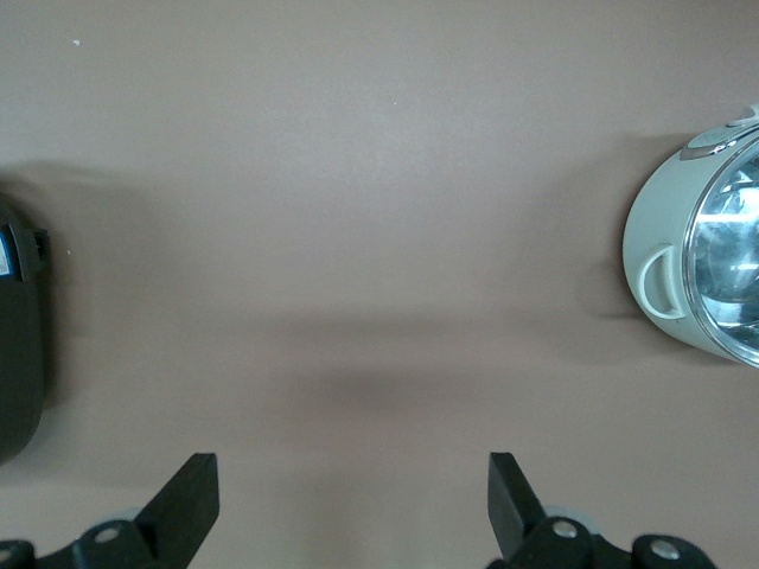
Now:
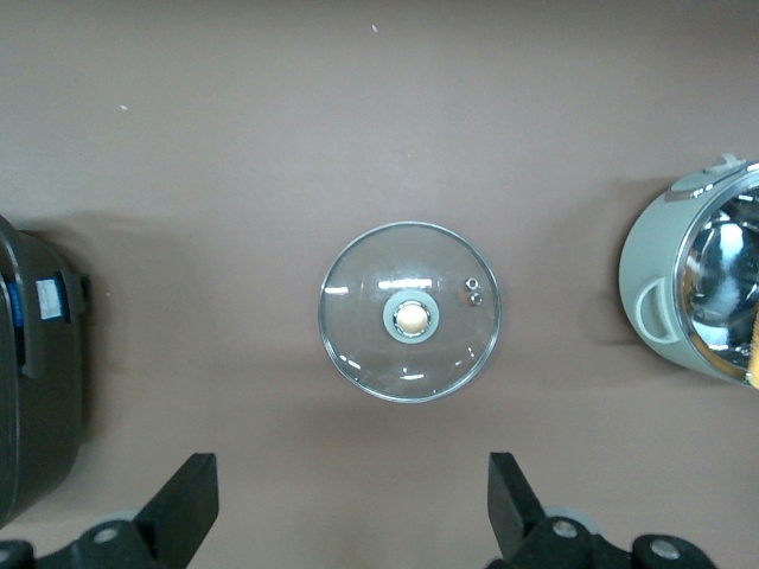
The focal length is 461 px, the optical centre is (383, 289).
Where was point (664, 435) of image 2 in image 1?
[662, 414]
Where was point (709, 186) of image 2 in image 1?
[732, 142]
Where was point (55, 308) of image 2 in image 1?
[3, 266]
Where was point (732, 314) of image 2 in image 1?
[746, 289]
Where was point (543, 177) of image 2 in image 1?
[545, 131]
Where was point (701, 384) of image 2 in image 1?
[705, 362]
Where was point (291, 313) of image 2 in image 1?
[265, 276]
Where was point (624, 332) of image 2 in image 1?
[625, 305]
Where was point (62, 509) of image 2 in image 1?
[29, 475]
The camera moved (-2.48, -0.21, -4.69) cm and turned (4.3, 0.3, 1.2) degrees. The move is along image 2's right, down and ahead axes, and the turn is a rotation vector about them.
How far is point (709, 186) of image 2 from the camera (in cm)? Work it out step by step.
In image 1: (732, 142)
Lens distortion: small
Corrected for the turn = (732, 142) rotated by (-4.3, -0.3, -1.2) degrees = (718, 173)
Parallax in y = 173 - 186 = -13 px
Pixels from centre = 173 - 289 = -116 px
Depth = (focal length * move down - pixels from centre * move ahead) / parallax = (461 * (-0.21) - (-116) * (-4.69)) / (-13) = (-96.81 - 544.04) / (-13) = -640.85 / (-13) = 49.3 cm
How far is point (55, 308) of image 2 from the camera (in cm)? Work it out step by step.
In image 1: (3, 266)
Lens distortion: small
Corrected for the turn = (3, 266) rotated by (-4.3, -0.3, -1.2) degrees = (-1, 309)
Parallax in x = -1 - 55 = -56 px
Pixels from centre = -1 - 383 = -384 px
Depth = (focal length * move right - pixels from centre * move ahead) / parallax = (461 * (-2.48) - (-384) * (-4.69)) / (-56) = (-1143.28 - 1800.96) / (-56) = -2944.24 / (-56) = 52.6 cm
